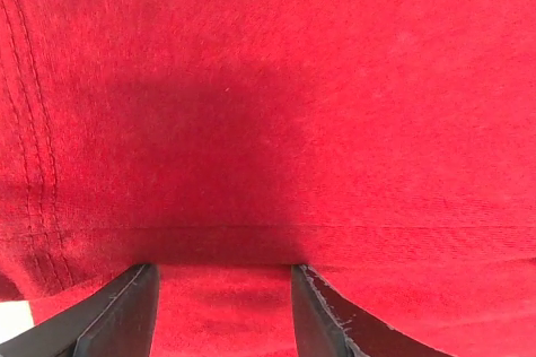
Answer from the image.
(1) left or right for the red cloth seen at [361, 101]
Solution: right
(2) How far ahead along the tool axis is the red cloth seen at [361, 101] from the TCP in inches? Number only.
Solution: 0.6
